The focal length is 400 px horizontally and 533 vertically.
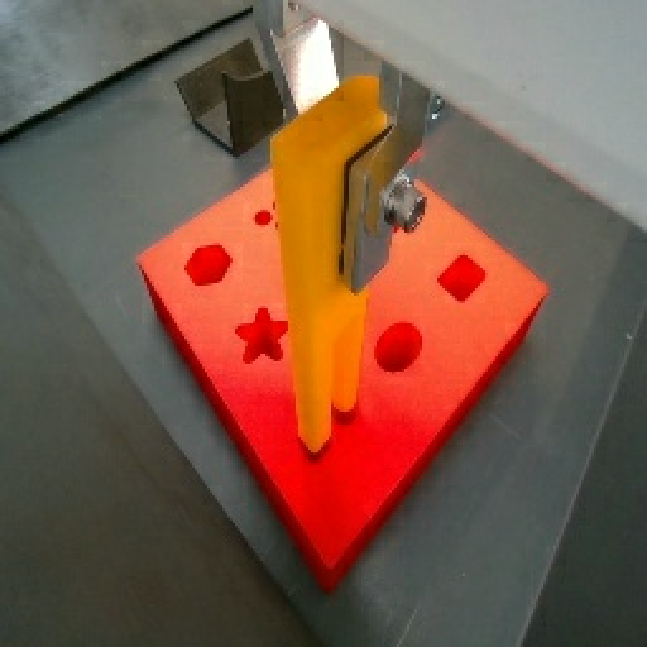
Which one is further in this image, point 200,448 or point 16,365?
point 200,448

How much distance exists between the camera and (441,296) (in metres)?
0.29

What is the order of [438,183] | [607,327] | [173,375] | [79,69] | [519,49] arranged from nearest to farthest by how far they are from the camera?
[519,49]
[173,375]
[607,327]
[438,183]
[79,69]

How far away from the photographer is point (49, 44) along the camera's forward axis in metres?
0.50

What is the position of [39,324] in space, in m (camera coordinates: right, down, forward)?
(-0.202, -0.001, 0.286)

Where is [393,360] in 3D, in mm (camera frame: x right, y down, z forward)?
(58, 19, 301)

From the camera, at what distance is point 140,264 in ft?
1.01

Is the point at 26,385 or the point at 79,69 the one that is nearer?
the point at 26,385

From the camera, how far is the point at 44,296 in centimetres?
31.7

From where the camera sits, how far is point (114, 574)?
7.19 inches

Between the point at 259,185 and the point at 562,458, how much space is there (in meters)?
0.29

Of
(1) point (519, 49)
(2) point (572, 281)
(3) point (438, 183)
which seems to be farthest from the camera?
(3) point (438, 183)

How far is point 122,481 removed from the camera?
227 mm

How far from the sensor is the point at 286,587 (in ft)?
0.80

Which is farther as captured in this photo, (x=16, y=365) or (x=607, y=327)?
(x=607, y=327)

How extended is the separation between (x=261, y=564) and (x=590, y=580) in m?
0.19

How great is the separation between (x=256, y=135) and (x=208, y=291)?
0.761ft

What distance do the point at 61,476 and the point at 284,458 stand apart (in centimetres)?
11.8

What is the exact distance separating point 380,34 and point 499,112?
0.03 m

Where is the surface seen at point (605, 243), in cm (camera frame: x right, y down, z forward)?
(29.1, -6.2, 39.4)

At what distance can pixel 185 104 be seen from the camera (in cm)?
51.7

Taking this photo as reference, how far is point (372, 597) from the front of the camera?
9.54 inches

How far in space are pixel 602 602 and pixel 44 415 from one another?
313 millimetres
